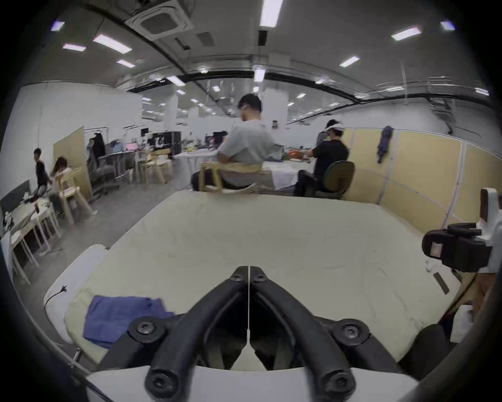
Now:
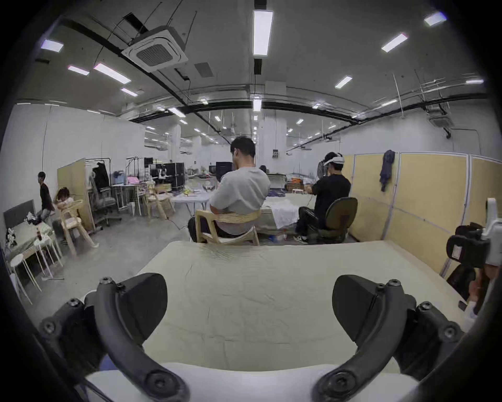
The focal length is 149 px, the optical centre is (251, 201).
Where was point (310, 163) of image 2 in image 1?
[308, 139]
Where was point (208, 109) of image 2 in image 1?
[208, 77]
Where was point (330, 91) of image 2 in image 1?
[335, 68]
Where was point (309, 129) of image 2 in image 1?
[310, 105]
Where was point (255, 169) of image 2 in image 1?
[262, 122]
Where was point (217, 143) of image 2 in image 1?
[214, 114]
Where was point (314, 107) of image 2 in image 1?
[318, 82]
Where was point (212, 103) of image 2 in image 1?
[213, 71]
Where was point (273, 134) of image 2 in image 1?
[273, 106]
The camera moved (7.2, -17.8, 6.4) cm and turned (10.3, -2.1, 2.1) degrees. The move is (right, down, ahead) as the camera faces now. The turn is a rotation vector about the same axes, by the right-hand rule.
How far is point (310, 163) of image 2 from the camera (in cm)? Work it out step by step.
In image 1: (308, 139)
Lens distortion: too large to triangulate
Estimated depth ≈ 731.4 cm
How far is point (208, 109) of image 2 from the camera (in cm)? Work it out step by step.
In image 1: (208, 77)
Lens distortion: too large to triangulate
Estimated depth ≈ 535.3 cm
